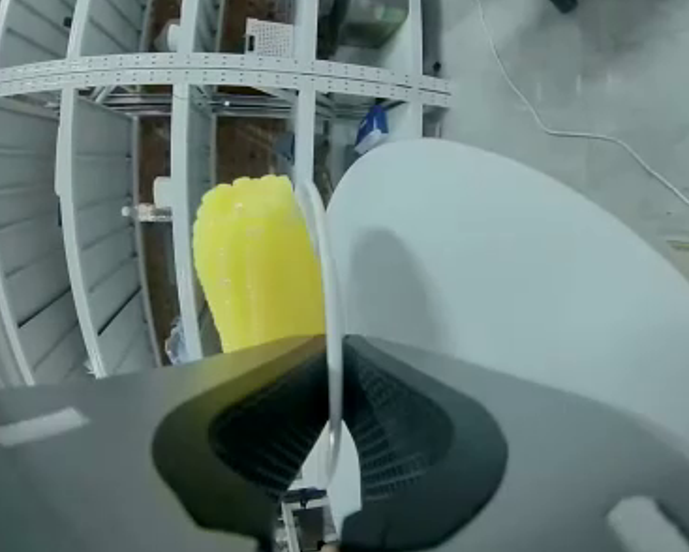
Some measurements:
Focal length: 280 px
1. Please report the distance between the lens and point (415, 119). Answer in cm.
91.2 cm
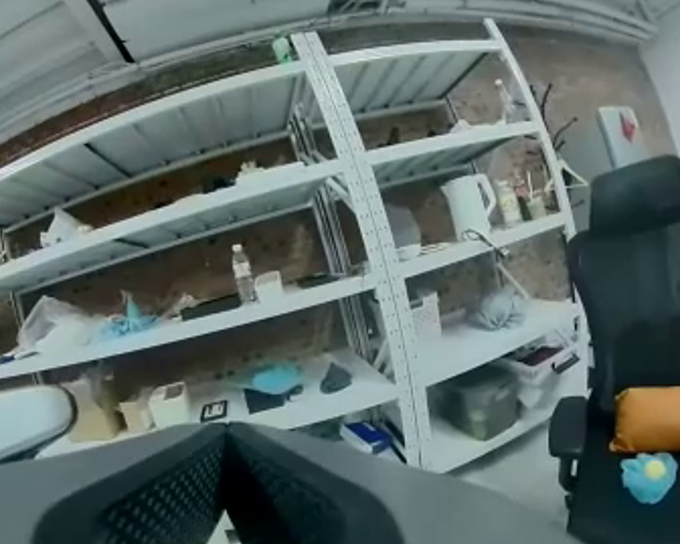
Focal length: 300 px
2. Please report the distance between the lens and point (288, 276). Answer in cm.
166.3 cm
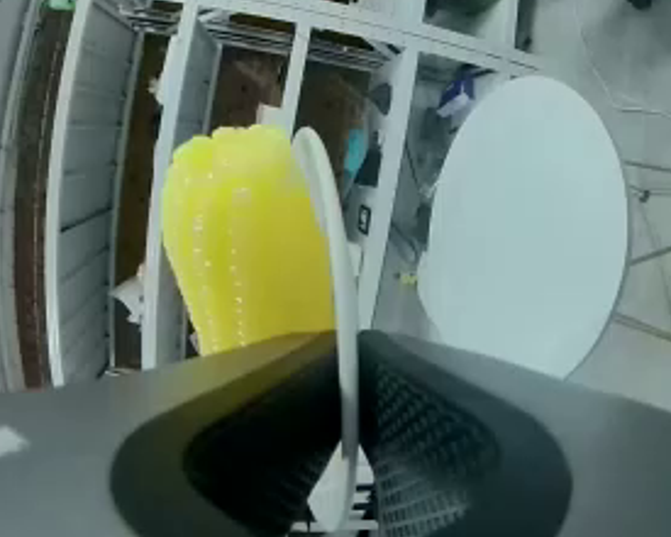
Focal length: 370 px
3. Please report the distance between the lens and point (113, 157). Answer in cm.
165.9 cm
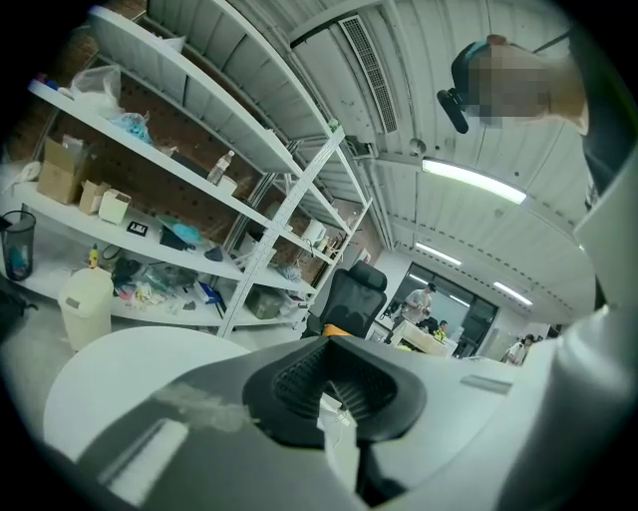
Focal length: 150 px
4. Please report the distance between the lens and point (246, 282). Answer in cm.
100.8 cm
